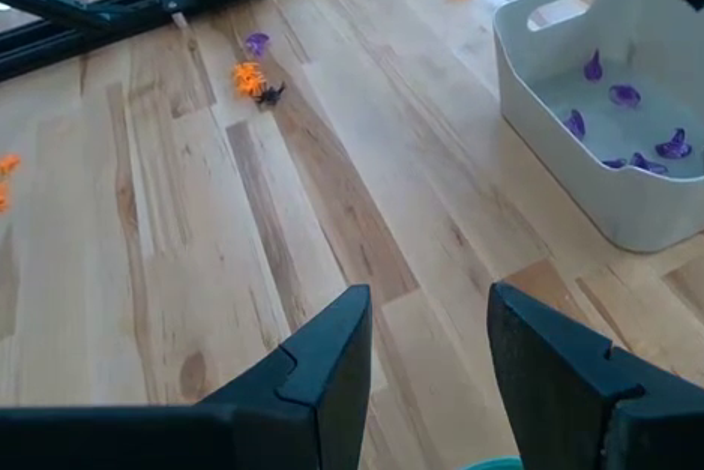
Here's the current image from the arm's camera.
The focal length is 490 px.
**Question:** Is the white bin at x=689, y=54 further left than the gripper is?
**Answer:** No

**Question:** Check the wrist cam and decide if the hand goes up or down to aim at the white bin.
**Answer:** up

**Question:** How far does the white bin lie from the point of view of this shot (inches)?
**Answer:** 14.0

